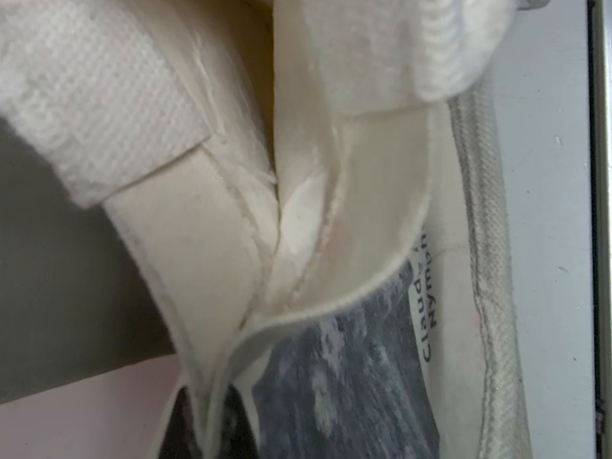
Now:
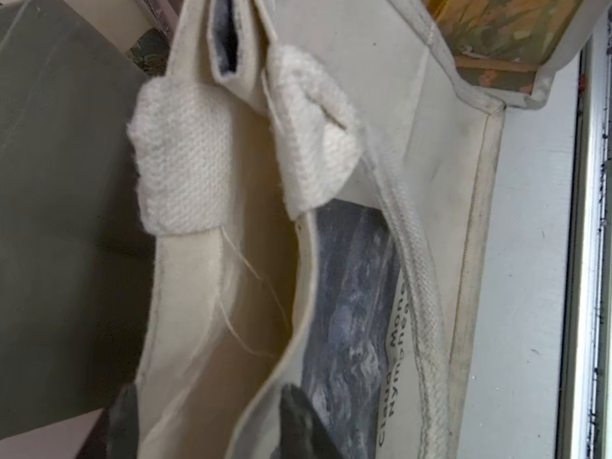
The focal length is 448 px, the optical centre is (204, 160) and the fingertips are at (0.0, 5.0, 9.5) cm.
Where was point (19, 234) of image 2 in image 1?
out of view
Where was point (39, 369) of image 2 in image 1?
[27, 340]
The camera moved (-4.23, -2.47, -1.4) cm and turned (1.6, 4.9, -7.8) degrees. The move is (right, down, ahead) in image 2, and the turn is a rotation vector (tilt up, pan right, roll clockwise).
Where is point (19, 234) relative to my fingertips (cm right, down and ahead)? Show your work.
Same point in image 1: out of view, so can't triangulate
Depth ≈ 23.8 cm
Right of the camera ≈ -9.8 cm
Down from the camera ≈ 3.7 cm
From the fingertips = (right, down, depth) - fingertips = (-9.8, 3.7, 23.8) - (0.0, 5.0, 9.5) = (-9.8, -1.3, 14.3) cm
Between the fingers? no
